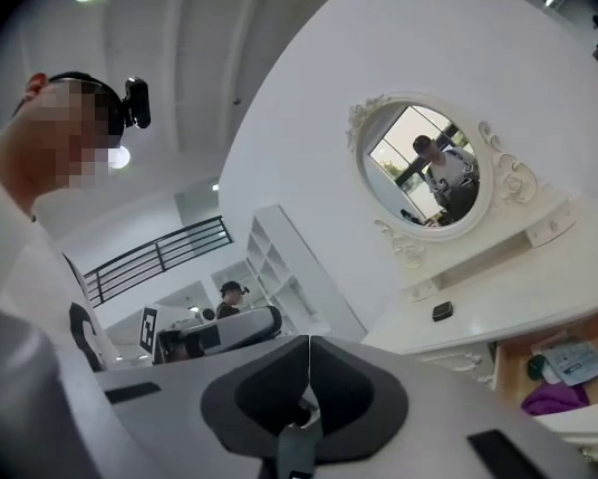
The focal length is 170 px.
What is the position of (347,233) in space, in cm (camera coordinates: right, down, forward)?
(29.5, -3.6, 100.2)

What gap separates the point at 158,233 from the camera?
3119 mm

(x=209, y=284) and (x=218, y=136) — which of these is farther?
(x=218, y=136)

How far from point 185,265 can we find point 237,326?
10.628 feet

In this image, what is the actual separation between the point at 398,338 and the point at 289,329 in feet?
5.050

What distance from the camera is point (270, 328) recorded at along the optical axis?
133 mm

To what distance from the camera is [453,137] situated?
428 mm

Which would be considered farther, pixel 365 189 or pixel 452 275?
pixel 365 189

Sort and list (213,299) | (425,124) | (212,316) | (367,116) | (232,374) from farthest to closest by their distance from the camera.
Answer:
1. (213,299)
2. (367,116)
3. (425,124)
4. (212,316)
5. (232,374)

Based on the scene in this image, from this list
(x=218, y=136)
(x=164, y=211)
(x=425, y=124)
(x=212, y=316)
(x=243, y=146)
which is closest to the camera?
(x=212, y=316)

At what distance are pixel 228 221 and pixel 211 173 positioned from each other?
1.773m

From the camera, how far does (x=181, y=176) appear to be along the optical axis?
3.660 meters

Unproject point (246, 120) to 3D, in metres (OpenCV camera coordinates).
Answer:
(-0.548, -1.208, 1.503)

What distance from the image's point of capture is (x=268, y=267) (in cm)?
171.2

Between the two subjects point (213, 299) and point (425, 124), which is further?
point (213, 299)

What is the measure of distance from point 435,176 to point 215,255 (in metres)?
3.227

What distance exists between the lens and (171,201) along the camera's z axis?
11.642ft

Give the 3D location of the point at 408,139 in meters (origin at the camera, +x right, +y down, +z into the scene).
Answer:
(0.446, -0.427, 0.566)

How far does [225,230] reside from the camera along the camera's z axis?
3.431 m

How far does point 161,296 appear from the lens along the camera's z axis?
90.88 inches

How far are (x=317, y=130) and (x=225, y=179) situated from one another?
2.030 m

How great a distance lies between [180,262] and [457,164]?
3670 millimetres

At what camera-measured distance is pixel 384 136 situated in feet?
2.095
